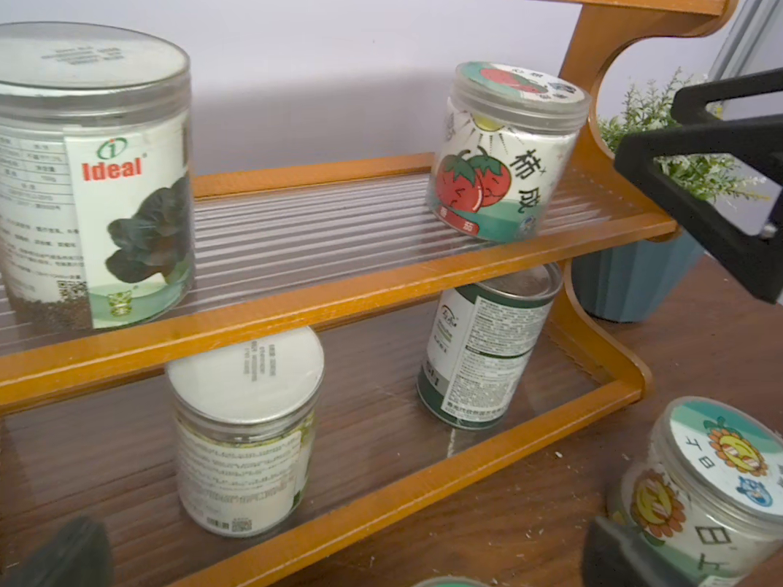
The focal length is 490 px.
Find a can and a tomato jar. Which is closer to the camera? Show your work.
Can: pixel (491, 314), depth ≈ 32.1 cm
Tomato jar: pixel (515, 114), depth ≈ 27.6 cm
Depths: 27.6 < 32.1
Closer: tomato jar
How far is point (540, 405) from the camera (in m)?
0.409
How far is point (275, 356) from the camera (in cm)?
26.6
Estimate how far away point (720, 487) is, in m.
0.276
